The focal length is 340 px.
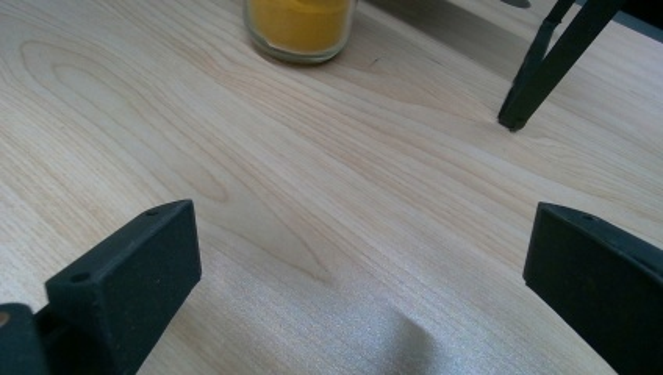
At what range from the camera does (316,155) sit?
0.094 m

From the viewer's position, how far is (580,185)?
11.2 centimetres

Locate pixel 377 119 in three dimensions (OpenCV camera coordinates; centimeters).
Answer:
(1.5, -2.2, 10.9)

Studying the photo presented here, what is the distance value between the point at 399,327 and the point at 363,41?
11.1 centimetres

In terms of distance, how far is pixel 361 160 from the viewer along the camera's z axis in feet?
0.316

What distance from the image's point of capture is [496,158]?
0.111m

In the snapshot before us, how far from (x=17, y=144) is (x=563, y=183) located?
0.495ft

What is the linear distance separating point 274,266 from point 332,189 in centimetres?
2.6

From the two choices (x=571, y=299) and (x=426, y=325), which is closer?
(x=571, y=299)

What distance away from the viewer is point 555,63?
3.98 inches

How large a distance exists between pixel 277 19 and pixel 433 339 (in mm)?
96

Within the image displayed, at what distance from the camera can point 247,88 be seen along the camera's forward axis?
10.4 cm

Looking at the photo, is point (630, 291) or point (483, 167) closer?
point (630, 291)

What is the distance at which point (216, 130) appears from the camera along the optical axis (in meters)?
0.091

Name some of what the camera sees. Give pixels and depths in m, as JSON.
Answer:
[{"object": "yellow-powder jar", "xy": [299, 25], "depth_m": 0.103}, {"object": "black shelf leg", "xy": [538, 74], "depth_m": 0.106}]

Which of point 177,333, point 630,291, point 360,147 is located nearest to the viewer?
point 630,291

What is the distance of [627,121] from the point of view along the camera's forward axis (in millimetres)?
148

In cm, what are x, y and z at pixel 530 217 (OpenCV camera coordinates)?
(5.8, 0.9, 9.7)
